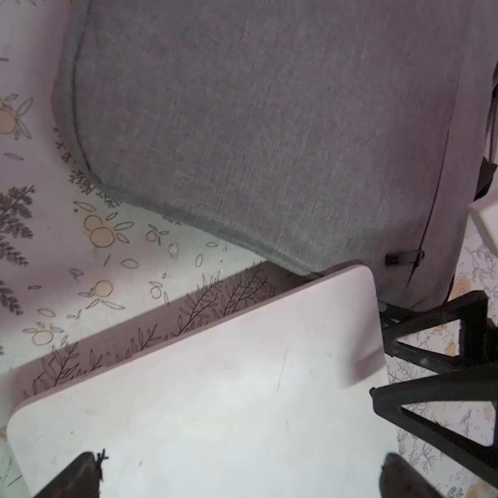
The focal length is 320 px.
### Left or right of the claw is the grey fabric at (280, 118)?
Right

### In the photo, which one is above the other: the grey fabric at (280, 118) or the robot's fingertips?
The grey fabric at (280, 118)

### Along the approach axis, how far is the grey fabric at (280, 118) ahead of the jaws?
12.2 cm

